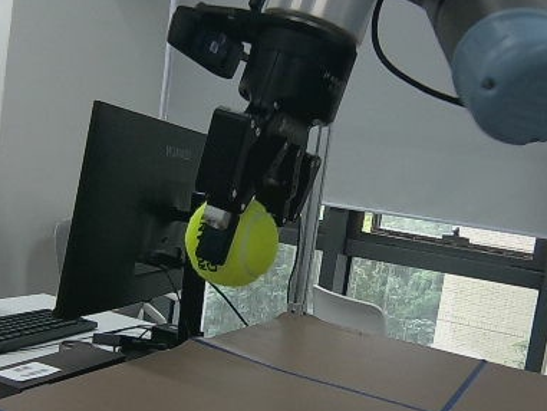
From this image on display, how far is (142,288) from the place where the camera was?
1.153 metres

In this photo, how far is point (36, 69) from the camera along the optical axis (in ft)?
7.452

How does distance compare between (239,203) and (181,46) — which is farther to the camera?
(181,46)

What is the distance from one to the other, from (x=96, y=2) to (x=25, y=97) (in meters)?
0.493

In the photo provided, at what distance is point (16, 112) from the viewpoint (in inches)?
87.31

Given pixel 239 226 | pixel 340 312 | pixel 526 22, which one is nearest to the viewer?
pixel 526 22

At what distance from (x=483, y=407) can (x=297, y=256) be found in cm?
53.2

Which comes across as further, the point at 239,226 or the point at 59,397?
the point at 59,397

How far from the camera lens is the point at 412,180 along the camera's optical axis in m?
2.502

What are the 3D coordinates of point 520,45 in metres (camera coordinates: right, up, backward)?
(0.150, 0.097, -0.414)

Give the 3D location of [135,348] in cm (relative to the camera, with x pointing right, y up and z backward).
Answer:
(-24.5, -25.4, -117.0)

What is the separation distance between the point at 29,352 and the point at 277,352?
1.547 feet

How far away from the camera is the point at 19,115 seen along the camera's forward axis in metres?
2.226

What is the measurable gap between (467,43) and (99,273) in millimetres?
724

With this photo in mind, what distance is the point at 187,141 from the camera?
1231 mm

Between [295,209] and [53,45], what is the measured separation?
2029 millimetres

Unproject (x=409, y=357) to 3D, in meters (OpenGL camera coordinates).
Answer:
(0.239, -0.266, -1.155)

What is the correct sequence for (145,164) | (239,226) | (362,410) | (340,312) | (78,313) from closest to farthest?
(239,226)
(362,410)
(78,313)
(145,164)
(340,312)

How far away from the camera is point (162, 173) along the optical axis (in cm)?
115.3

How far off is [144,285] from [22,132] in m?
1.308

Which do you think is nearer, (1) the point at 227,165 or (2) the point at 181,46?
(1) the point at 227,165

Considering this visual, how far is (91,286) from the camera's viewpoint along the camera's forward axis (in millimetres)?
1000

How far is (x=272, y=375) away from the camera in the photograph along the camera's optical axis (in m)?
0.926
